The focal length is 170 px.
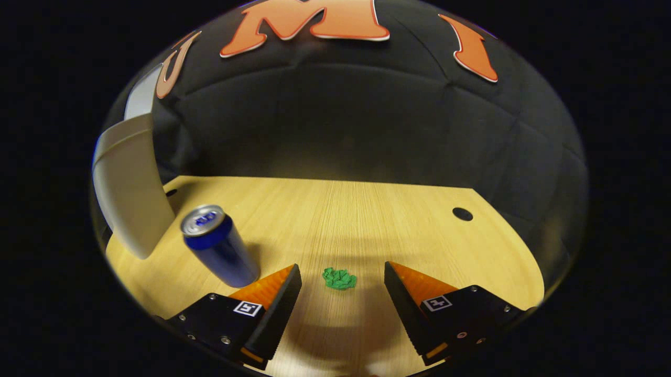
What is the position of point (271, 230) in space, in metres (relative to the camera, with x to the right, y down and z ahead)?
(-0.127, 0.083, 0.304)

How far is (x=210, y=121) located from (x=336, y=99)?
386 millimetres

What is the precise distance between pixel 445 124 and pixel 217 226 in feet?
1.69

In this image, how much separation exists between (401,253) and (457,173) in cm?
37.5

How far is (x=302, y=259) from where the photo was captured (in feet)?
0.81

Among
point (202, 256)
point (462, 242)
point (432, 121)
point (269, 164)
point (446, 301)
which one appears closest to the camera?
point (446, 301)

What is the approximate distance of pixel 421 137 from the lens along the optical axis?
1.223ft

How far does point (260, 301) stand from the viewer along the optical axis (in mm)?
79

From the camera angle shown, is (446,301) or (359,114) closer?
(446,301)

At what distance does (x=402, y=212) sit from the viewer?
1.168 ft

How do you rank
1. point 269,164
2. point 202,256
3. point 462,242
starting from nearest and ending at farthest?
1. point 202,256
2. point 462,242
3. point 269,164

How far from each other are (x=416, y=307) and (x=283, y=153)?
1.508 feet

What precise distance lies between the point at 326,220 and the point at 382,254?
13.5cm

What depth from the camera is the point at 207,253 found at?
0.13 m

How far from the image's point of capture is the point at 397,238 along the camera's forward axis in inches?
11.34

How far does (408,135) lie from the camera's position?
37.3cm

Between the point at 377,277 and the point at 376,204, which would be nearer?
the point at 377,277

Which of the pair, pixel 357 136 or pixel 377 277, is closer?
pixel 377 277

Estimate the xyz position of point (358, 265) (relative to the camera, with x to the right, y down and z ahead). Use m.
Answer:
(0.034, 0.129, 0.239)

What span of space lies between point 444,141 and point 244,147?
1.862ft

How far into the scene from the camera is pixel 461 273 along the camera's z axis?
0.20 metres

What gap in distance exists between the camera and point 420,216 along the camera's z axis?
0.34 metres

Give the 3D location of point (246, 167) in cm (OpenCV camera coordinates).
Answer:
(-29.1, -9.1, 47.9)
